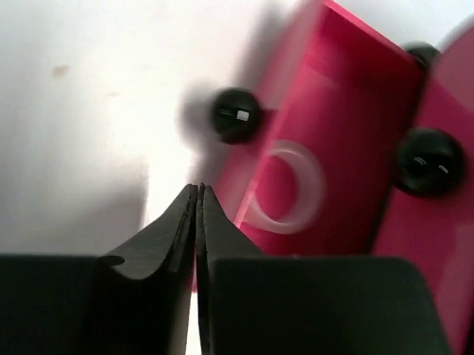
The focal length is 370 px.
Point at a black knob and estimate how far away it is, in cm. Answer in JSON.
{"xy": [431, 157], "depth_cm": 15.1}
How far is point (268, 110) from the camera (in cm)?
19.7
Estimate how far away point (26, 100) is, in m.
0.190
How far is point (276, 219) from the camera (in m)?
0.216
